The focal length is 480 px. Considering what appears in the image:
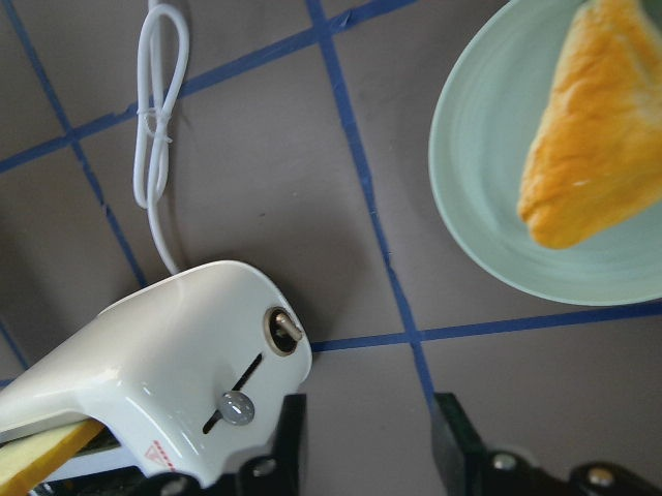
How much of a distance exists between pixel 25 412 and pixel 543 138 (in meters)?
0.37

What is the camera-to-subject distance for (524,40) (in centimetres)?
27.3

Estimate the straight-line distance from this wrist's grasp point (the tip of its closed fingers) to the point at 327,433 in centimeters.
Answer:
33.5

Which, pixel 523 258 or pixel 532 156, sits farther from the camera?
pixel 523 258

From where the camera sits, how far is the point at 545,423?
0.39m

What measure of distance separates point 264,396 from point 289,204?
0.476 ft

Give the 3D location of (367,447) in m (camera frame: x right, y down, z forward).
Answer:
(0.030, 0.196, 0.461)

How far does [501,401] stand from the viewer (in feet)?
1.29

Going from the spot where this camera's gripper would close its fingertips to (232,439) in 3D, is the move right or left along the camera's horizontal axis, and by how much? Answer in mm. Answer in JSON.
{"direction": "left", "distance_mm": 77}

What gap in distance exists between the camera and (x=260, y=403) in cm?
33.4

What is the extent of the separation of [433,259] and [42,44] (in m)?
0.35

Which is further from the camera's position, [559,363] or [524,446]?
[524,446]

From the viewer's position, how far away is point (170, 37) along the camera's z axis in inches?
13.63

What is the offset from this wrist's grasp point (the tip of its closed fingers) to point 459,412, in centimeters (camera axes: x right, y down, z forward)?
(2.5, -1.1, -2.0)

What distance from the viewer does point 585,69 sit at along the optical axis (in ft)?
0.80

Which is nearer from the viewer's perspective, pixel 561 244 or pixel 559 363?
pixel 561 244

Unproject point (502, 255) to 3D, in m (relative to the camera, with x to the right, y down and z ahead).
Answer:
(0.112, 0.007, 0.326)

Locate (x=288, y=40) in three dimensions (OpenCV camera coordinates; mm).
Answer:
(-33, -138, 323)

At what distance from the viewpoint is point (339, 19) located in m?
0.31

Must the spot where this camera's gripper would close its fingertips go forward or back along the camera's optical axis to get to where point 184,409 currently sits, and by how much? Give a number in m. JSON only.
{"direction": "forward", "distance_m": 0.125}

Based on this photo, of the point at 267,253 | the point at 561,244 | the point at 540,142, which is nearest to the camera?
the point at 540,142

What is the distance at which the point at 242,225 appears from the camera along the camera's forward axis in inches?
15.68

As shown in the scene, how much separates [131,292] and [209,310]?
17.2cm

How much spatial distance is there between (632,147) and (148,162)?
343 millimetres

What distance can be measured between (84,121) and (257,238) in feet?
0.58

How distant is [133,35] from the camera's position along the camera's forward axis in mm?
356

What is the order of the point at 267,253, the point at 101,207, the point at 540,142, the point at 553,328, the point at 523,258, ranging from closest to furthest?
1. the point at 540,142
2. the point at 523,258
3. the point at 553,328
4. the point at 267,253
5. the point at 101,207
